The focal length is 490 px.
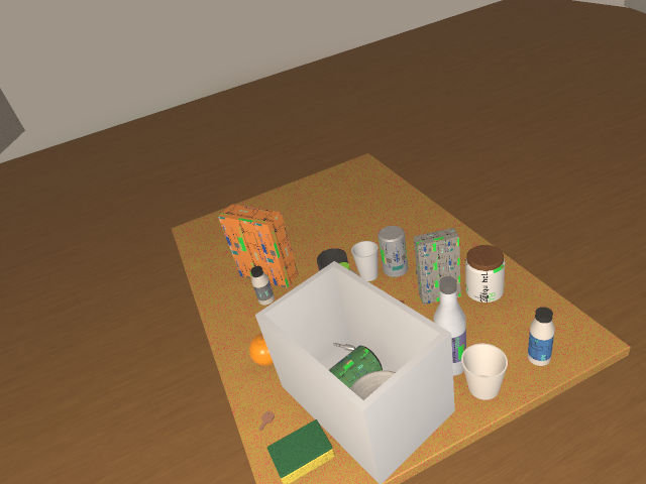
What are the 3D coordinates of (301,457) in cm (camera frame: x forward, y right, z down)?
(88.0, -3.9, 38.7)

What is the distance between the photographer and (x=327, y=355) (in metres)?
1.096

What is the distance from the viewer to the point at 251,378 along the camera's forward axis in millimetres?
1087

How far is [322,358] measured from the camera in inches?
42.83

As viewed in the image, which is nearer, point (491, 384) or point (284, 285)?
point (491, 384)

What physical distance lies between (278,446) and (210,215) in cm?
96.4

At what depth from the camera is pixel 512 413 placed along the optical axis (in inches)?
35.97

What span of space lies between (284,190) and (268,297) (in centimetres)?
57.5

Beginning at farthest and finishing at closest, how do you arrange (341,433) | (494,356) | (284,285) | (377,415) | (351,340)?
(284,285) → (351,340) → (494,356) → (341,433) → (377,415)

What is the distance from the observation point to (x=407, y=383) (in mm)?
773

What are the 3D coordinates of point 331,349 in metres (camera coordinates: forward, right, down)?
(1.097, 0.019, 0.241)

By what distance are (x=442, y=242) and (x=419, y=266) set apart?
7.9 cm

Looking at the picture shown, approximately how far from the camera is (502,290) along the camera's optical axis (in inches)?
44.40

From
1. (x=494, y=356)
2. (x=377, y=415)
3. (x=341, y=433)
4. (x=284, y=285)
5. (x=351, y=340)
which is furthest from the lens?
(x=284, y=285)

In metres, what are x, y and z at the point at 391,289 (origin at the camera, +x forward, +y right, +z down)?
(1.230, 0.171, 0.120)

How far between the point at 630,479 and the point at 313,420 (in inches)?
43.73

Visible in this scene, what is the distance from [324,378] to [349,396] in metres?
0.060

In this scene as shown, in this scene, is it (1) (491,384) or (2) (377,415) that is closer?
(2) (377,415)

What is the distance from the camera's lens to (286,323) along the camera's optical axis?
97.0 centimetres

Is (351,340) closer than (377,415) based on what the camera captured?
No

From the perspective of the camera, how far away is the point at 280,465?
0.875 m

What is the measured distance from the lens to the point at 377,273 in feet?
4.161

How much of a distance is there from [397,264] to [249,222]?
38.4 cm
